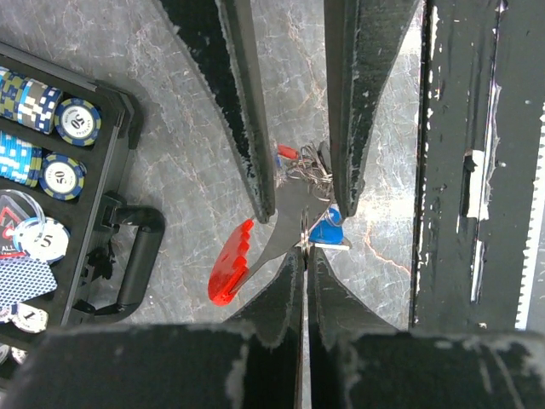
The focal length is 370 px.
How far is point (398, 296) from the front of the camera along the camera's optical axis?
0.397 metres

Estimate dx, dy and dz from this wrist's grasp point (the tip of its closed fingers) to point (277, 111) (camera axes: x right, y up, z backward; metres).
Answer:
(-0.008, 0.110, -0.214)

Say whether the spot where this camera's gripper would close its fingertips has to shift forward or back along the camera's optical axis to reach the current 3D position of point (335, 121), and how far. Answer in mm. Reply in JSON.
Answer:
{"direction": "back", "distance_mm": 50}

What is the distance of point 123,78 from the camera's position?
37.1cm

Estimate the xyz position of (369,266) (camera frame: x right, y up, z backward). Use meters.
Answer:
(0.105, -0.067, -0.392)

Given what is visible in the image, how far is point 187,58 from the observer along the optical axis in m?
0.079

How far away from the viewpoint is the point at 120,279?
421 millimetres

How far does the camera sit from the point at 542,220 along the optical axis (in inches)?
14.02

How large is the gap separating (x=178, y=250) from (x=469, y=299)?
1.064 ft

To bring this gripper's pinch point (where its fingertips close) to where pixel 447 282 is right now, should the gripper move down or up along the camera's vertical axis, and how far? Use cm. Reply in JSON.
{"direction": "down", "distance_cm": 6.7}

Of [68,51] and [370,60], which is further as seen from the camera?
[68,51]

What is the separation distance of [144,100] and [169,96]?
0.025 metres

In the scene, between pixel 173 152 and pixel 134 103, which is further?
pixel 173 152

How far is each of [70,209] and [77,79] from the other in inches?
4.44

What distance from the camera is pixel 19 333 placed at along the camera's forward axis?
0.396 metres

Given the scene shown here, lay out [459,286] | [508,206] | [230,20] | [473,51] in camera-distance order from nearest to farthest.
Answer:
1. [230,20]
2. [473,51]
3. [508,206]
4. [459,286]

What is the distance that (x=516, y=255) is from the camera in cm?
36.8

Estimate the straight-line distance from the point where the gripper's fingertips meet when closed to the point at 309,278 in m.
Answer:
0.041

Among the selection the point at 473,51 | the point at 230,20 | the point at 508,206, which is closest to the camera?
the point at 230,20

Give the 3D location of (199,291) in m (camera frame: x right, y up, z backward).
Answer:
(-0.080, -0.097, -0.420)

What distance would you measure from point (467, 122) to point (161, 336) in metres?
0.380

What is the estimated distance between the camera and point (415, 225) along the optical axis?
1.245 ft

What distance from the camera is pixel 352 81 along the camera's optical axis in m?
0.081

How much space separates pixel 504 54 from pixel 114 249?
440mm

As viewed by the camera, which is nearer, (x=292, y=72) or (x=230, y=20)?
(x=230, y=20)

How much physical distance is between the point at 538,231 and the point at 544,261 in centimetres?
3.6

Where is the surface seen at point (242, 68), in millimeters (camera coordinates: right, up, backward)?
(-6, 29, -81)
